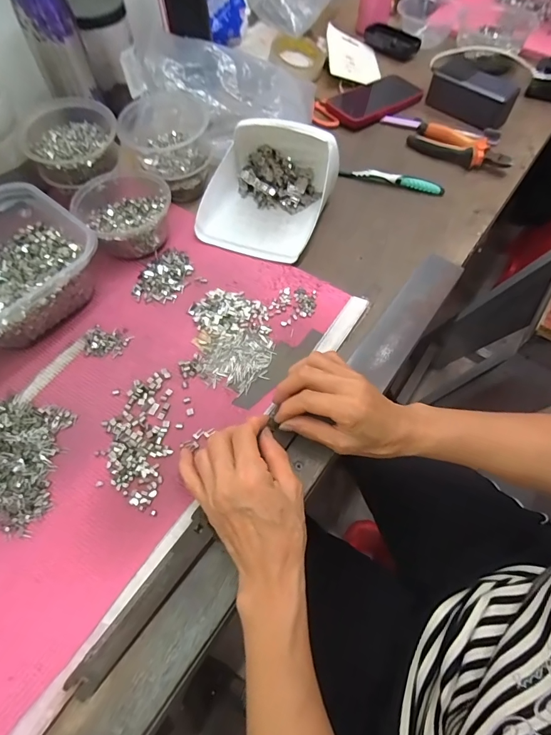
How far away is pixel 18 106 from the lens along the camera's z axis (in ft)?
1.62

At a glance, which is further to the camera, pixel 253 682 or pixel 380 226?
pixel 380 226

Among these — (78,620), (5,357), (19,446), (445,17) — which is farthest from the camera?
(445,17)

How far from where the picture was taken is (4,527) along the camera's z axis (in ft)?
1.12

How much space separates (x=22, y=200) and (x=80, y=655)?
46.6 cm

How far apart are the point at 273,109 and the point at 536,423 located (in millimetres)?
575

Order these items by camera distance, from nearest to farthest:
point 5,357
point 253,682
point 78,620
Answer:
point 253,682 < point 78,620 < point 5,357

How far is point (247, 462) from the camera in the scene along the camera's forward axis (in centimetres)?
30.4

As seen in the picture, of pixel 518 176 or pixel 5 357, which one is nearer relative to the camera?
pixel 5 357

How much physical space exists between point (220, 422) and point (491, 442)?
0.25 meters

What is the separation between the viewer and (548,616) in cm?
26.3

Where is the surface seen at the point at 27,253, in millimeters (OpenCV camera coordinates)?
(-300, -138, 471)

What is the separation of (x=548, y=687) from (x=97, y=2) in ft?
2.85

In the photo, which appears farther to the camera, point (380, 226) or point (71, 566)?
point (380, 226)

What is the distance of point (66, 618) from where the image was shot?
310 mm

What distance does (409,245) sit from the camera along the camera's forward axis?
514 millimetres

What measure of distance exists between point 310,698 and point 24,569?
0.819 feet

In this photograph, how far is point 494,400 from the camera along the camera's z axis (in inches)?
23.93

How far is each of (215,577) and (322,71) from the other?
0.82m

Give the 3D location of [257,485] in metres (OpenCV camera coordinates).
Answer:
(-0.013, 0.089, 0.294)

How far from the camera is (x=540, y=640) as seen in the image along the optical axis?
10.04 inches

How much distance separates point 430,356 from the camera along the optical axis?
104.0 cm

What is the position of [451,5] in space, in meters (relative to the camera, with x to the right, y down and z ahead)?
(0.353, -0.726, 0.782)
